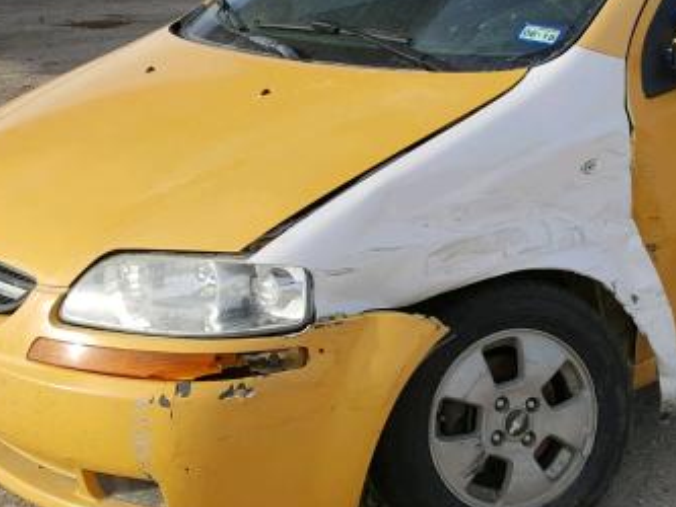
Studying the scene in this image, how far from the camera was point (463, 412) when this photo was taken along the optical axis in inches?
116

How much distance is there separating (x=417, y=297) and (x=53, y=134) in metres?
1.17

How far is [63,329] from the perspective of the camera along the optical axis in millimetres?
2708

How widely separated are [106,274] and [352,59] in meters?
0.98

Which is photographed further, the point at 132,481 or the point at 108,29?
the point at 108,29

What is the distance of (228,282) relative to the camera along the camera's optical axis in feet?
8.63

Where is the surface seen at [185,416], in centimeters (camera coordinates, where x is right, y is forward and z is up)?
(-30, 259, -33)

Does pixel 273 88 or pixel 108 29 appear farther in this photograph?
pixel 108 29

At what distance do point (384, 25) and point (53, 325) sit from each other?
1307mm

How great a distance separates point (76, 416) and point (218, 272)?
1.36ft

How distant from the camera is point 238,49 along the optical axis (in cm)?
364

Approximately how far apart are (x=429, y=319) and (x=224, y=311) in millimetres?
449

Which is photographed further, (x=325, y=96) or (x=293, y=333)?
(x=325, y=96)

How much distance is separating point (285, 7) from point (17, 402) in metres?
1.65

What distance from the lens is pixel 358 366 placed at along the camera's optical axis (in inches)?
104

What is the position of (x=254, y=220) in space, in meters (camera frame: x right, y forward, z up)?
(-0.17, 2.68, 0.07)

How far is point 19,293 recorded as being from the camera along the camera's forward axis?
2.85 metres

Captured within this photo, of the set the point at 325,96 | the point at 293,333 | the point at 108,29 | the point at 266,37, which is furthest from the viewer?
the point at 108,29

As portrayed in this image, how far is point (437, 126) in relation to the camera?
9.41 ft

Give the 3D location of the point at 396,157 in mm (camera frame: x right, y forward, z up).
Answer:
(131, 2785, 214)

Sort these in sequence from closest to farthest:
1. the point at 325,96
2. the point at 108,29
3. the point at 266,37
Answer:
the point at 325,96 < the point at 266,37 < the point at 108,29

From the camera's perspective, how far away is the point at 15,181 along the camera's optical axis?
3141 mm

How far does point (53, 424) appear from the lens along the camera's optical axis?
271 centimetres
